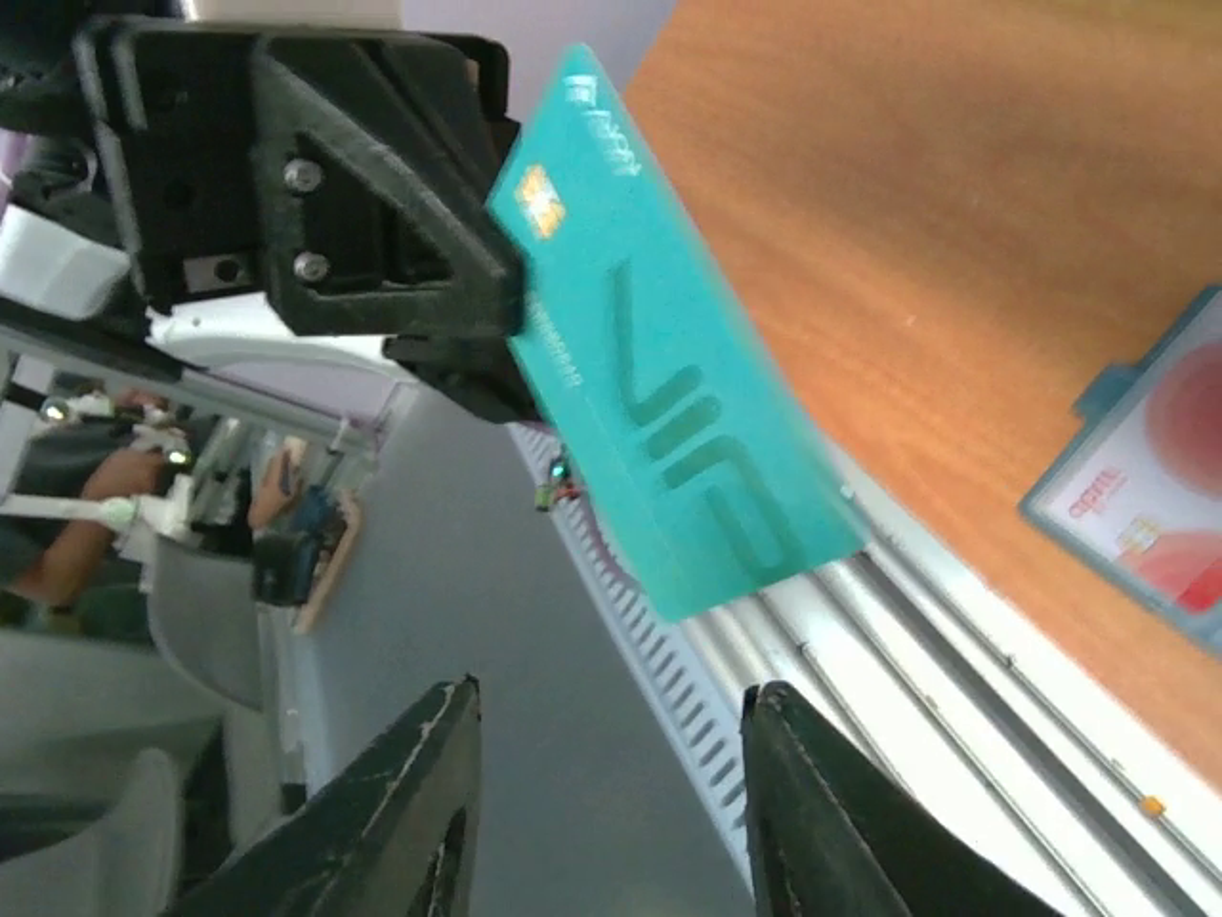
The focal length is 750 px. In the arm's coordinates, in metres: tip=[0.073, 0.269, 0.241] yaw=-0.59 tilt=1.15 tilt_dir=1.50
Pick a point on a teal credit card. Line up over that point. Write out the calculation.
Teal credit card: at (711, 478)
Where the gripper would land: (1157, 785)
Error right in the image ≈ 0.007 m (as if seen from straight overhead; perspective puts the point's pixel left of the landing spot)
Error up in the image ≈ 0.036 m
Image right, in the arm's axes = (cos(yaw), sin(yaw)) = (cos(-0.59), sin(-0.59)) = (0.831, -0.556)
Image up, in the arm's axes = (-sin(yaw), cos(yaw)) = (0.556, 0.831)
Move = error right * image right + error up * image up = 0.007 * (0.831, -0.556) + 0.036 * (0.556, 0.831) = (0.026, 0.026) m
New position = tip + move = (0.073, 0.269) + (0.026, 0.026) = (0.099, 0.295) m
Length of the move = sqrt(0.026^2 + 0.026^2) = 0.037 m
Already lined up (within 0.02 m)? 0.037 >= 0.02, so no
